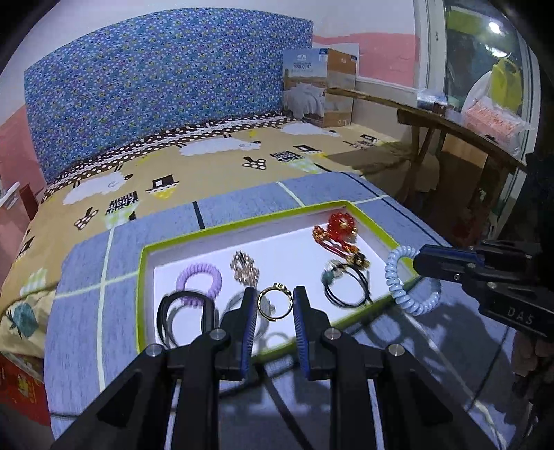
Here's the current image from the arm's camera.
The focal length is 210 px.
Seen from the camera, which is farther off, the green tray at [143, 277] or the bed cover at [208, 159]? The bed cover is the more distant one.
Not the pixel distance, the real one: how far is the green tray at [143, 277] from the bed cover at [208, 159]? I'd say 612 mm.
Which of the spot at [233, 389] and the spot at [114, 299] is at the front, depth-wise? That's the spot at [233, 389].
Is the spot at [243, 60] set back farther from the camera than the spot at [314, 411]? (Y/N) Y.
i need the depth for the spot at [218, 117] It's about 1160 mm away.
What distance is the spot at [170, 91] from the camera at? Looks like 896 mm.
